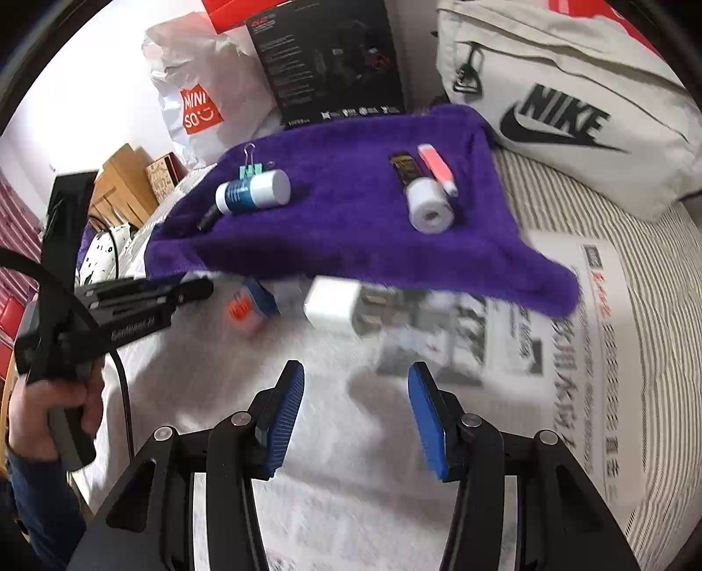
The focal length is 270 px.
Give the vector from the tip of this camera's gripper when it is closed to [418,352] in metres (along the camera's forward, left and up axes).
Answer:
(0.020, -0.034, 0.007)

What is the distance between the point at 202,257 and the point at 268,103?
329mm

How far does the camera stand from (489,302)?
15.4 cm

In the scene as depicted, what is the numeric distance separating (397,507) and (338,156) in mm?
331

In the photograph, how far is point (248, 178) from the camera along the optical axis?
23.6cm

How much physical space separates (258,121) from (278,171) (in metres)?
0.244

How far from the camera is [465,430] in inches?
2.75

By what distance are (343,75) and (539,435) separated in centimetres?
44.3

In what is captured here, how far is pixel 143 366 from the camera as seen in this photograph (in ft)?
0.604

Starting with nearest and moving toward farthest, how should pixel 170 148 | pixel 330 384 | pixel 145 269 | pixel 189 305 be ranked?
pixel 330 384 < pixel 189 305 < pixel 145 269 < pixel 170 148

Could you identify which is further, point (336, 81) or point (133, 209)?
point (133, 209)

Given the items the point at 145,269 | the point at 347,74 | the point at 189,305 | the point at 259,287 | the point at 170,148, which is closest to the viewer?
the point at 259,287

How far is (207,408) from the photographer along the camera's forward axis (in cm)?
15.1

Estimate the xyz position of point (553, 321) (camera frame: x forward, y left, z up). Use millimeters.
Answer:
(134, -121, -14)

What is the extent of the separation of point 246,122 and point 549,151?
0.439 m

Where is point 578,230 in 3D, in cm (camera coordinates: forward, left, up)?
(16.7, -18.9, 5.8)

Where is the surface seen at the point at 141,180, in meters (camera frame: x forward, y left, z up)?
(0.628, 0.725, 0.400)

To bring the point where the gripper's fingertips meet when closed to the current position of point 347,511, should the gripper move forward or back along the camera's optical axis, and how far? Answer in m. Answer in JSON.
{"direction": "back", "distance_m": 0.026}

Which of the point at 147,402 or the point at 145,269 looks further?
the point at 145,269

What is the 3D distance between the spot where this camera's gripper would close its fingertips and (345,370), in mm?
25

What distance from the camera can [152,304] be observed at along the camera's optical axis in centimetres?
13.5

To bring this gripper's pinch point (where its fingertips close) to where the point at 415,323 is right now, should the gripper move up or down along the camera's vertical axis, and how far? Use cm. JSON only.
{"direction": "up", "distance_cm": 2.2}

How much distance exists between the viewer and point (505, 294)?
14.5 cm

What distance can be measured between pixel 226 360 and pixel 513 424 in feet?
0.608

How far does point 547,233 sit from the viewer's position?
0.551 feet

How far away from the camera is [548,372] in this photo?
120 mm

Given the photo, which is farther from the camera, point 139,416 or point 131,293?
point 131,293
